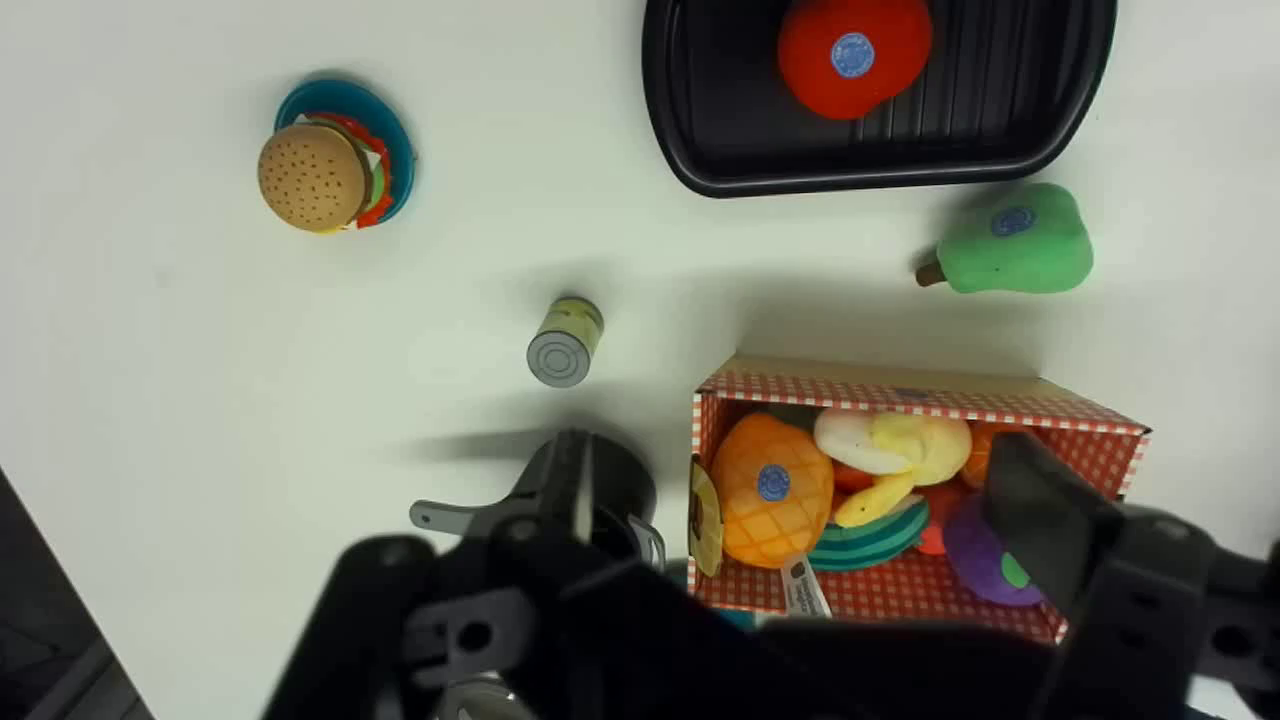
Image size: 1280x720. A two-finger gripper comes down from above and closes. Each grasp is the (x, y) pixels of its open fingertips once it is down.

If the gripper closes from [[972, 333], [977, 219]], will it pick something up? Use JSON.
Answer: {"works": false, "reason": "slips"}

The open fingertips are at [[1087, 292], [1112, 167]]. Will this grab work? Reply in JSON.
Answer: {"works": false, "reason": "slips"}

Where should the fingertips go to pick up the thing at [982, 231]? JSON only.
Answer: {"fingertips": [[1000, 300], [1001, 179]]}

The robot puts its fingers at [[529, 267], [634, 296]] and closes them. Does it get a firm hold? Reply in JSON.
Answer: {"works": false, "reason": "misses"}

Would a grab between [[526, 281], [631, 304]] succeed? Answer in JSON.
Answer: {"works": false, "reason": "slips"}

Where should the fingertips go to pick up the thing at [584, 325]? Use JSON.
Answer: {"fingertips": [[525, 321], [609, 356]]}

